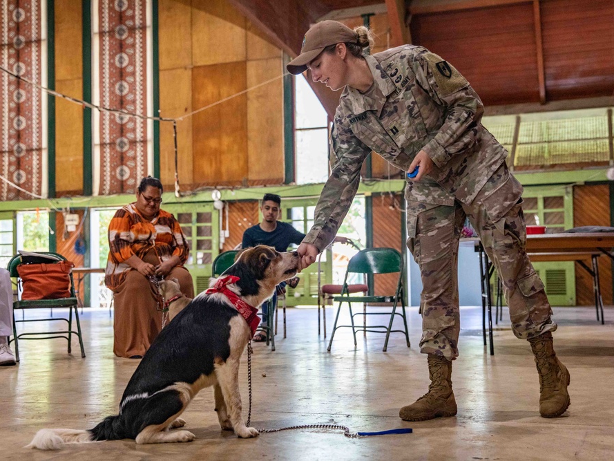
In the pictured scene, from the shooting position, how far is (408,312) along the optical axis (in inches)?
456

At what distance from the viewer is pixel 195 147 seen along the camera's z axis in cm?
1501

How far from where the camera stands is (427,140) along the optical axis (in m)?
2.67

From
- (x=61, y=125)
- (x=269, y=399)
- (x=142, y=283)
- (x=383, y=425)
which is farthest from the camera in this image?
(x=61, y=125)

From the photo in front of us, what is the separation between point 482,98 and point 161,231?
7171 millimetres

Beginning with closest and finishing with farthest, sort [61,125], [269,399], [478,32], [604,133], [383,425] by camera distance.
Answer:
1. [383,425]
2. [269,399]
3. [478,32]
4. [604,133]
5. [61,125]

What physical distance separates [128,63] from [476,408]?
14671 mm

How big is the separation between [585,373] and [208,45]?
517 inches

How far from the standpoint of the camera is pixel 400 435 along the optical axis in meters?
2.37

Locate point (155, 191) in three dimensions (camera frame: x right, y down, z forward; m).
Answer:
(-1.28, -0.33, 5.33)

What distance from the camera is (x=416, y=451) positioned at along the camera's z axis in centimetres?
213

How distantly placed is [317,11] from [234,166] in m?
5.13

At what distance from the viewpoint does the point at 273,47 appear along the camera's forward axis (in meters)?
14.7

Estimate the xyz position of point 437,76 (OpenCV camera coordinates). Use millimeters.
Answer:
(536, -632, 2600)

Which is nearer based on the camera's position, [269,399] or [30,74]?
[269,399]

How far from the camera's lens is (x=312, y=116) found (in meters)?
14.5

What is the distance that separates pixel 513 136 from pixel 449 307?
438 inches

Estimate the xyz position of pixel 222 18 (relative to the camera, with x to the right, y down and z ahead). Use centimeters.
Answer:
(-203, -506, 1514)

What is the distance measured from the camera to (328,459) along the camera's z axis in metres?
2.05

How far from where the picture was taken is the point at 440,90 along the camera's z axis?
259cm

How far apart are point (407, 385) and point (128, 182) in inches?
511

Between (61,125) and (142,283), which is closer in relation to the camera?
(142,283)

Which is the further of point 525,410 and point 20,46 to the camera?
point 20,46
